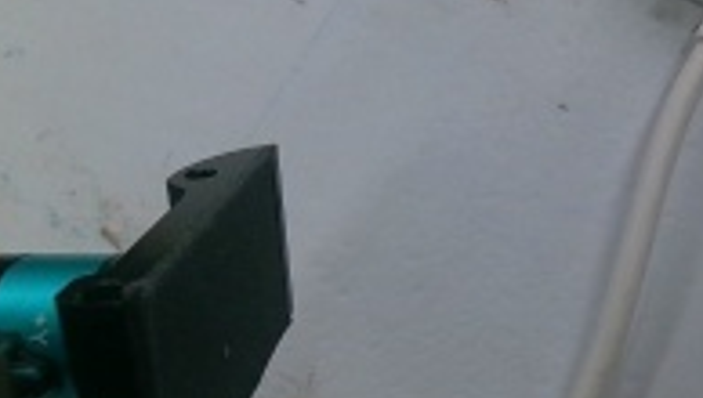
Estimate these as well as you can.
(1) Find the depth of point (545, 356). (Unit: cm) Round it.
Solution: 18 cm
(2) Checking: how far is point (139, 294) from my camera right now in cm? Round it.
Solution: 8 cm
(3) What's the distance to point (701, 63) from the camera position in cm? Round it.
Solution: 18 cm
